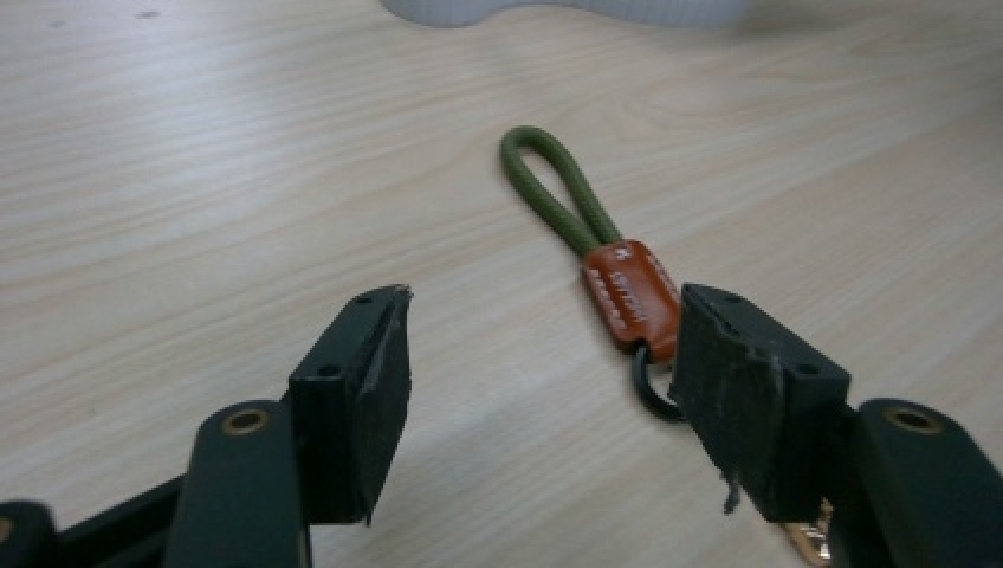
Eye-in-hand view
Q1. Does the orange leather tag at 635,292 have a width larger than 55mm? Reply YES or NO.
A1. NO

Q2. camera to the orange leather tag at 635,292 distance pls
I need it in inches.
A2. roughly 6.2in

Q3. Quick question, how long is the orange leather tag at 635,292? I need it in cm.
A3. roughly 4.0cm

